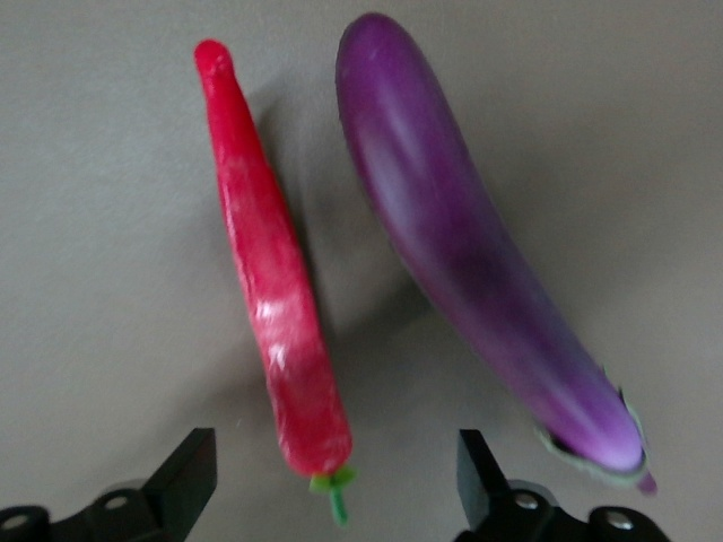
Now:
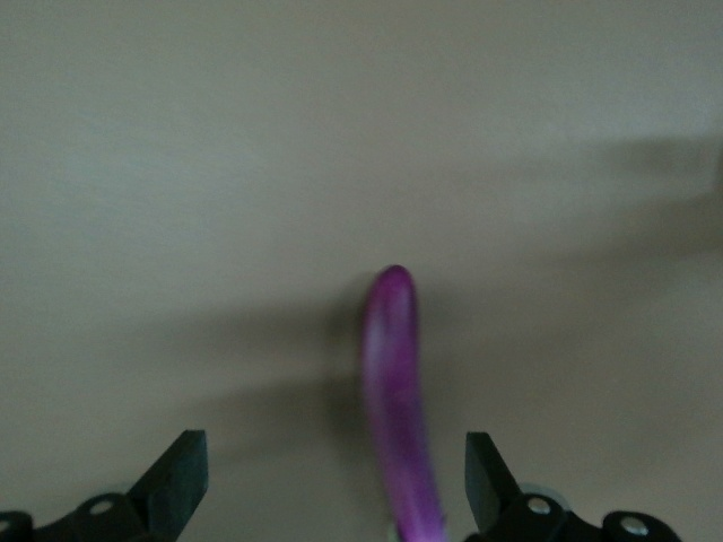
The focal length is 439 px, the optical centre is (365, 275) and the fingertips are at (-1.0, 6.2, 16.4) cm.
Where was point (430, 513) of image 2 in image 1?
[599, 396]
